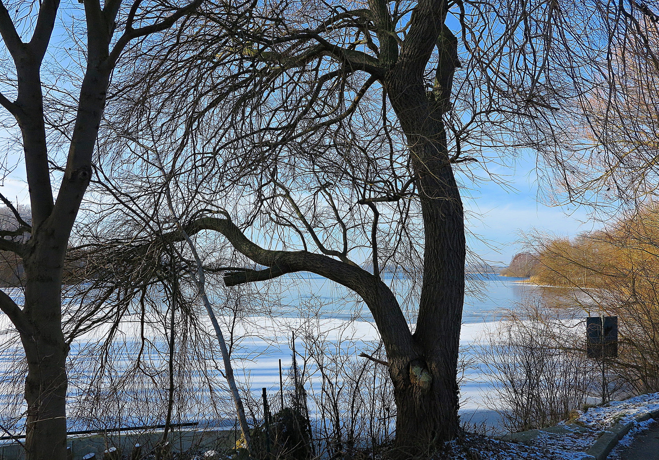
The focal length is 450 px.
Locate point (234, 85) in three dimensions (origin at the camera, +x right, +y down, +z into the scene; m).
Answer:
(-1.12, -1.71, 5.33)

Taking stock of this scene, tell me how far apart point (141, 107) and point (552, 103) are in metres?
4.57

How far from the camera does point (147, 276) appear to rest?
4955mm

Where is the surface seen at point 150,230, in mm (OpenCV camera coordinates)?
(-2018, 2, 5084)

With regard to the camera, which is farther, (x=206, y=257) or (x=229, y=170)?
(x=206, y=257)

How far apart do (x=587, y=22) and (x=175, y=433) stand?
18.9 feet

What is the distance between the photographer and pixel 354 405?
231 inches

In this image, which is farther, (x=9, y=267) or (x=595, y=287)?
(x=595, y=287)

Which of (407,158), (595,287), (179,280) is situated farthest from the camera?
(595,287)

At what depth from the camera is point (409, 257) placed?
6.04 metres

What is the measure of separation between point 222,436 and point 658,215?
11.3m

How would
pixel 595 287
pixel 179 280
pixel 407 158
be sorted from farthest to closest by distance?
1. pixel 595 287
2. pixel 179 280
3. pixel 407 158

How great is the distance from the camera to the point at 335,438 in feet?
17.9

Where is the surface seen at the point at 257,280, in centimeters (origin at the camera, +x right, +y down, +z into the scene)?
(-85, 59, 531)

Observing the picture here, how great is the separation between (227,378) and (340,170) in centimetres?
215

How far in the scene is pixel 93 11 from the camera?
4.21 metres

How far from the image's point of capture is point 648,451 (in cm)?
520

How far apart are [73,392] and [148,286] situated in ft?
10.8

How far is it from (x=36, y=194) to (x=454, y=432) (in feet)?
16.4

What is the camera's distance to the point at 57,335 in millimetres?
4100

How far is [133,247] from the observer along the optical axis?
5256mm

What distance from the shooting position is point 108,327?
5.83 m

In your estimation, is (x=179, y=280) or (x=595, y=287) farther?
(x=595, y=287)
